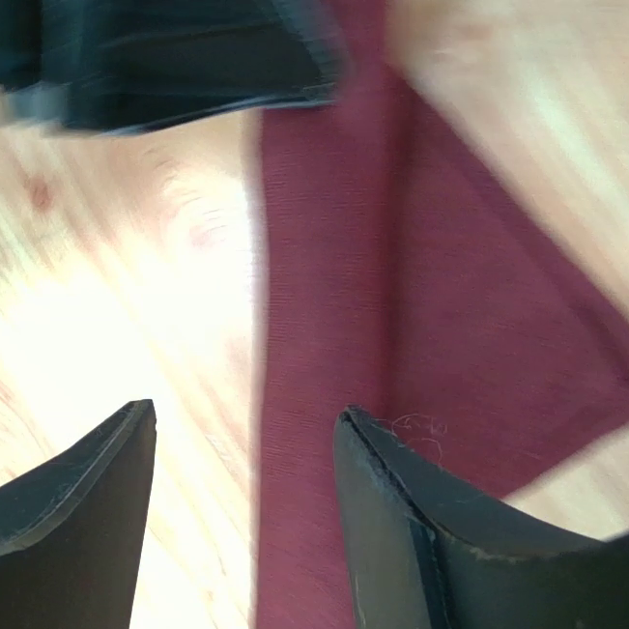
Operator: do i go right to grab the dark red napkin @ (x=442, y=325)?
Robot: yes
